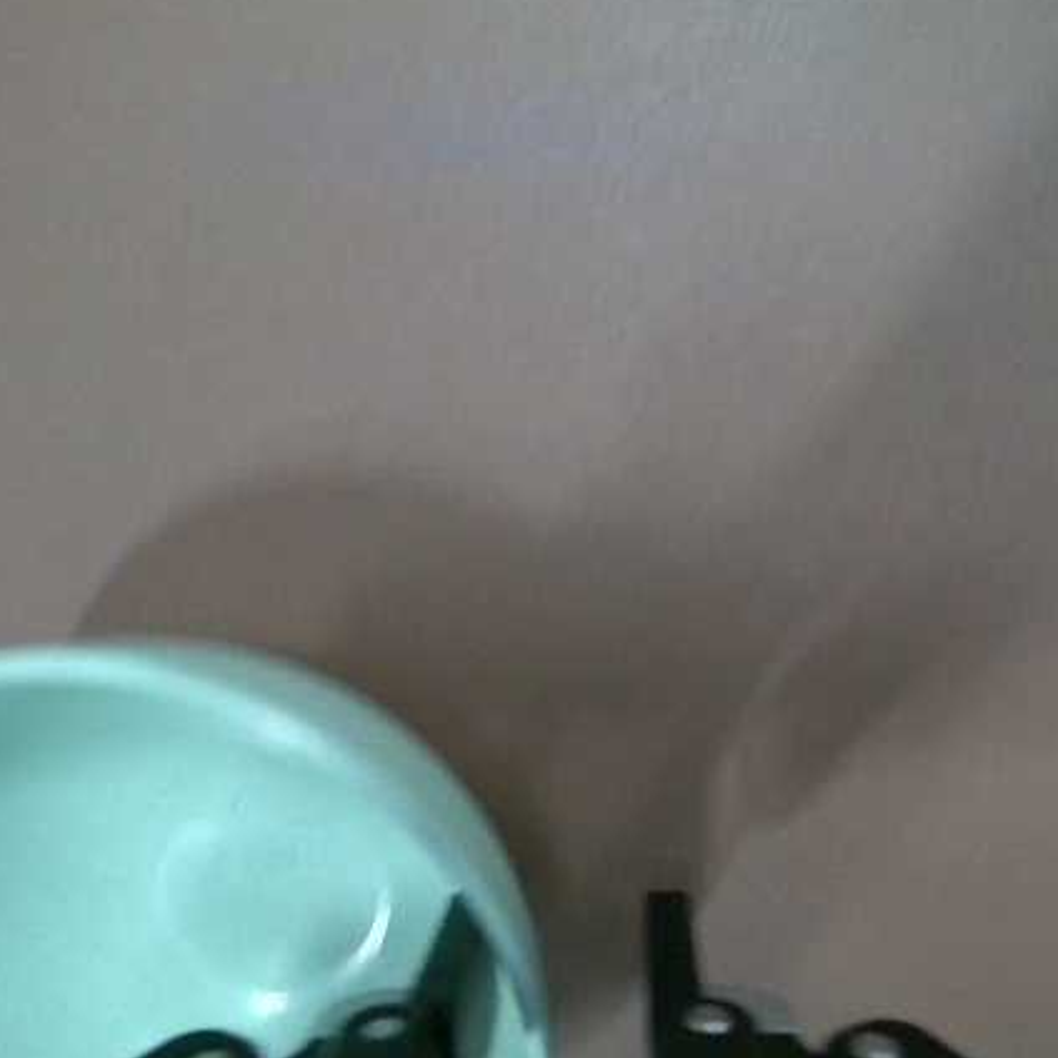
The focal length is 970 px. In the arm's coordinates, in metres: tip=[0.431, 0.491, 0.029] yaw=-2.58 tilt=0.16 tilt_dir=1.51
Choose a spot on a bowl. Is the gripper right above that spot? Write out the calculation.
Bowl: at (106, 884)
Spot straight below the gripper: (570, 939)
Gap right in the image ≈ -0.090 m
Gap up in the image ≈ -0.001 m
Image right, in the arm's axes = (cos(yaw), sin(yaw)) = (cos(-2.58), sin(-2.58)) = (-0.846, -0.533)
Image up, in the arm's axes = (-sin(yaw), cos(yaw)) = (0.533, -0.846)
Move = gap right × image right + gap up × image up = -0.090 × (-0.846, -0.533) + (-0.001) × (0.533, -0.846) = (0.076, 0.049) m
Goal = tip + move = (0.431, 0.491) + (0.076, 0.049) = (0.507, 0.540) m
Distance to move = √(0.076² + 0.049²) = 0.090 m
Lined up (within 0.02 m)? 0.090 ≥ 0.02, so no
